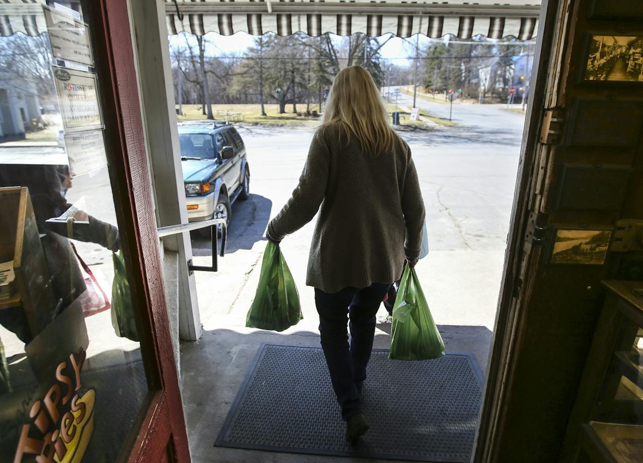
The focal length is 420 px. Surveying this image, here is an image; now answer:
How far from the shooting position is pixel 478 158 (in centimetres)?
1333

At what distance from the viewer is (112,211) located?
4.08ft

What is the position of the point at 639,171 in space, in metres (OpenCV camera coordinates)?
(0.90, -0.17, 1.21)

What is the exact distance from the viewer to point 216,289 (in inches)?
168

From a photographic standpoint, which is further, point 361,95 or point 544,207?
point 361,95

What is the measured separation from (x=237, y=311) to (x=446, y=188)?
6560 mm

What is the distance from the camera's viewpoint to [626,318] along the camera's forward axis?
1226mm

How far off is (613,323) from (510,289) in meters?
0.29

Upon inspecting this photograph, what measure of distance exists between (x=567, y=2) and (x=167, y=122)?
7.65 ft

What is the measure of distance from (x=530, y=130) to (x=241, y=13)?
282 cm

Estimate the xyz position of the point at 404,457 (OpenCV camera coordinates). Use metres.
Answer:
(0.43, 1.17, 2.15)

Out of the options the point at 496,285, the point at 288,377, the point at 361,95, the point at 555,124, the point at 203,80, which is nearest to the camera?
the point at 555,124

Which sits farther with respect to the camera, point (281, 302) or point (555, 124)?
point (281, 302)

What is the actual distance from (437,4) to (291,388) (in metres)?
2.98

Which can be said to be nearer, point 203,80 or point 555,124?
point 555,124

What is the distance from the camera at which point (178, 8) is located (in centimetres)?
320

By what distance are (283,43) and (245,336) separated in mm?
22157

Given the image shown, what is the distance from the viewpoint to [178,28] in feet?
11.1

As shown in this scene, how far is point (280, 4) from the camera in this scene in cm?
327

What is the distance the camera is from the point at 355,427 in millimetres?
2160

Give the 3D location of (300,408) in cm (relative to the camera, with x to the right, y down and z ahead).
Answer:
(-13, 106, 249)

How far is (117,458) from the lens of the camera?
1.18 metres

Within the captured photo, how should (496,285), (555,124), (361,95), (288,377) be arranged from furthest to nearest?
(496,285) → (288,377) → (361,95) → (555,124)
